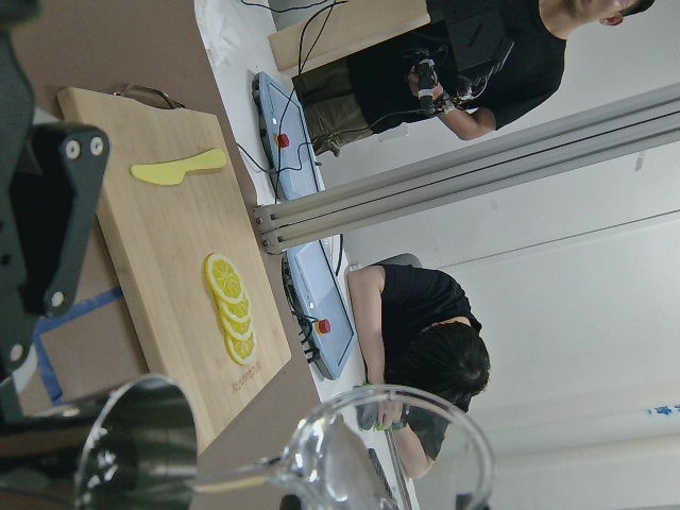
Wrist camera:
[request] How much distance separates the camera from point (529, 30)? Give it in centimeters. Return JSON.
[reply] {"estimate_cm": 146.1}
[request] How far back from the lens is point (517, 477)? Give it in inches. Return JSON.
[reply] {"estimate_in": 89.0}
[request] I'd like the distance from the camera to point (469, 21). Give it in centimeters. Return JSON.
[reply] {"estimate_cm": 112.6}
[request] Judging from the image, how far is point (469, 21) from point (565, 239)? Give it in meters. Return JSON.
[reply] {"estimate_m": 1.574}
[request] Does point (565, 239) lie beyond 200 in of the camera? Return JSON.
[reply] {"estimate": false}
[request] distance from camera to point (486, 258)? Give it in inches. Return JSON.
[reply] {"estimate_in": 99.0}
